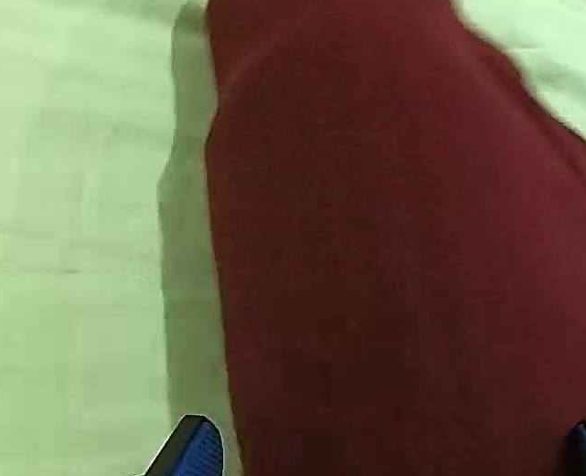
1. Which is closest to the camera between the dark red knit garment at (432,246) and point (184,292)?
the dark red knit garment at (432,246)
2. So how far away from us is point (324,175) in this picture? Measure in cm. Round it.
14 centimeters
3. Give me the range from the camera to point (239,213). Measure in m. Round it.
0.15 meters
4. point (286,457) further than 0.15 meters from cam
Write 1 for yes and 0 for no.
0
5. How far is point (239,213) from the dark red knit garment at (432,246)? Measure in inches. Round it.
2 inches
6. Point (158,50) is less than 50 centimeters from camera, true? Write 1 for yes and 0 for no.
1
